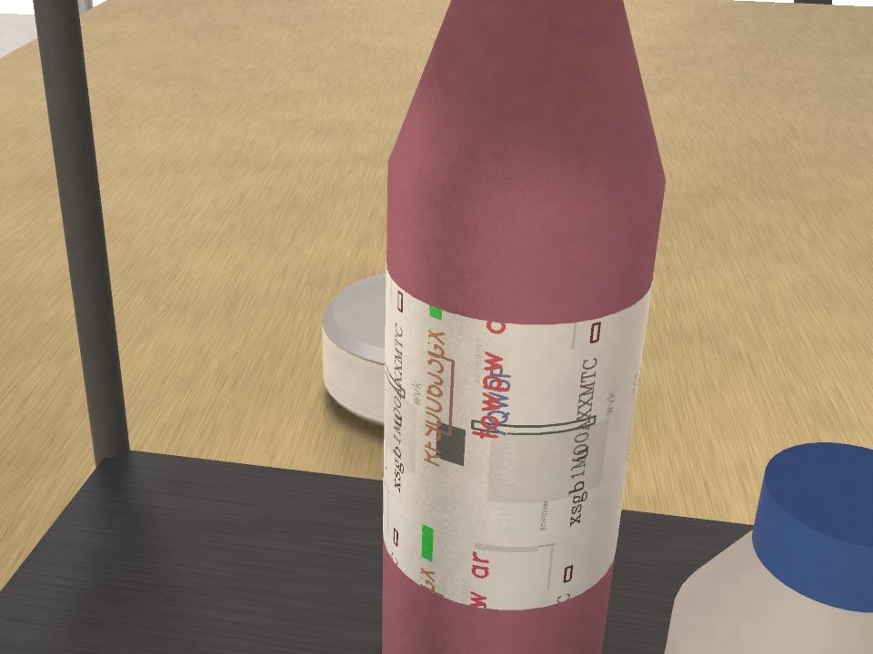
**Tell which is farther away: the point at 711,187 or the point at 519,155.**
the point at 711,187

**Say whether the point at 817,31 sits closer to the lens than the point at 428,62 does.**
no

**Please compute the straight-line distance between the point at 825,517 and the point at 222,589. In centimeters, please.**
~19.3 cm

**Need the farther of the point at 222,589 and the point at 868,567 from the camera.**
the point at 222,589

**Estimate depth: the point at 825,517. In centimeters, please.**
~17.4 cm

